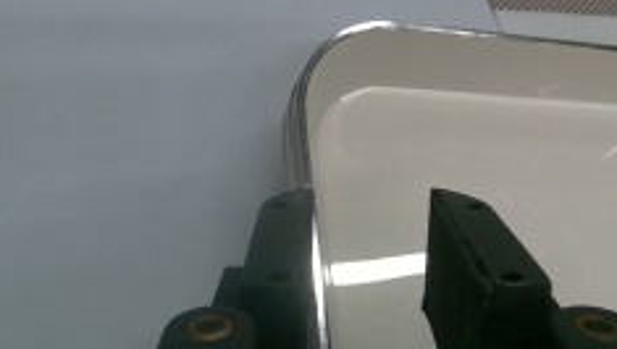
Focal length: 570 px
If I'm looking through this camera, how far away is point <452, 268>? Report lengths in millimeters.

Approximately 85mm.

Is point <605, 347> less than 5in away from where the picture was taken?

Yes.

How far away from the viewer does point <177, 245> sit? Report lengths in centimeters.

Approximately 13.9cm.

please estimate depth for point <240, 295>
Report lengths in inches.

Approximately 2.9in.

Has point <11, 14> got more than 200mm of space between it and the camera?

No.

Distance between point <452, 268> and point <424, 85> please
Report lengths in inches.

Approximately 3.8in.

